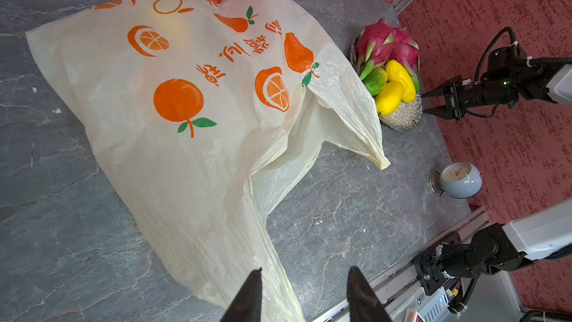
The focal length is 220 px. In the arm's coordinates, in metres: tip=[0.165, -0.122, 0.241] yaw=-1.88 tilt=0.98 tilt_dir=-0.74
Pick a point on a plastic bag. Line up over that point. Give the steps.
Plastic bag: at (208, 85)
Where the gripper would land: (207, 260)
Offset right in the picture: about -0.041 m
Offset up in the picture: about 0.149 m
Picture right, in the arm's axes = (cos(yaw), sin(yaw)) = (cos(-1.88), sin(-1.88)) = (-0.304, -0.953)
Picture up, in the arm's axes = (-sin(yaw), cos(yaw)) = (0.953, -0.304)
Move = offset right * picture right + offset up * picture up = -0.041 * (-0.304, -0.953) + 0.149 * (0.953, -0.304) = (0.154, -0.006) m
New position = tip + move = (0.165, -0.122) + (0.154, -0.006) = (0.319, -0.128) m
Length of the move = sqrt(0.154^2 + (-0.006)^2) = 0.154 m
Already lined up (within 0.02 m)? 0.154 >= 0.02, so no
